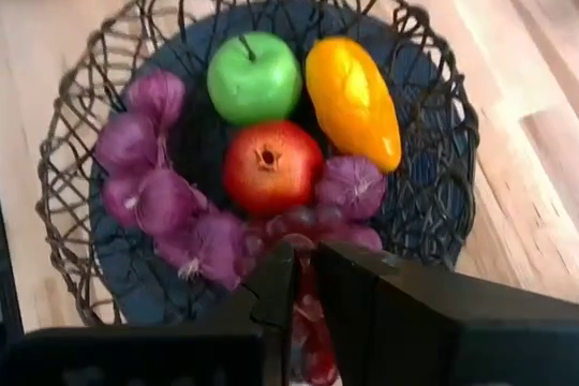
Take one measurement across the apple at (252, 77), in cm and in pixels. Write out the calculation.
True size ~ 7.5 cm
Edges: (207, 85), (299, 70)
Apparent size = sqrt((299 - 207)**2 + (85 - 70)**2) = 93 px
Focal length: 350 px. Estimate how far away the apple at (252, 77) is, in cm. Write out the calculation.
Distance from the camera = focal length * true size / apparent size = 350 * 7.5 / 93 = 28.2 cm
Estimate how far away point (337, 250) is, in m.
0.085
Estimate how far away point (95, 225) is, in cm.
36.5
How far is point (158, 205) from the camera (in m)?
0.254
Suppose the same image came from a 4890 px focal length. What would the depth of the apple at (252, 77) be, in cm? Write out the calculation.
Distance from the camera = focal length * true size / apparent size = 4890 * 7.5 / 93 = 394.4 cm
